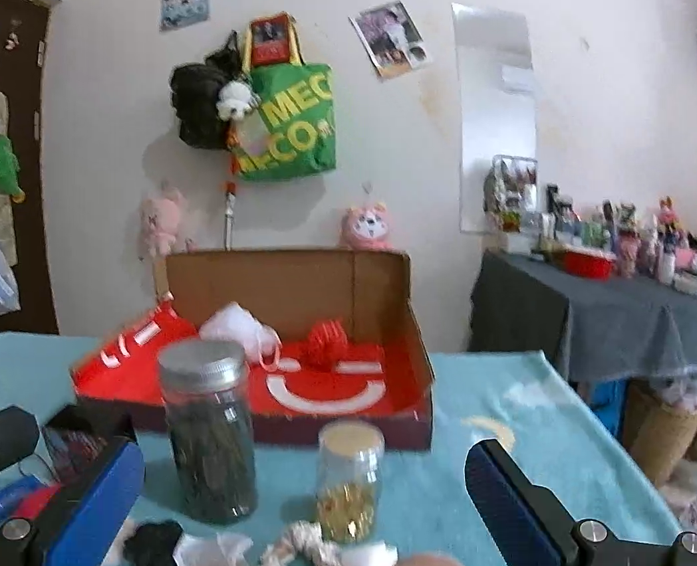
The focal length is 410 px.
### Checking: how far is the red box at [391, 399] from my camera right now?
0.433 metres.

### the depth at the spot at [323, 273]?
0.572 metres.

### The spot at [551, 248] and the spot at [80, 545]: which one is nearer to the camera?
The spot at [80, 545].

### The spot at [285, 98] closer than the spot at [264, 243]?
Yes.

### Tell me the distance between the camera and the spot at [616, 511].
0.240 metres.

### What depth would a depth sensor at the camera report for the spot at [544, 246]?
1.256 metres.

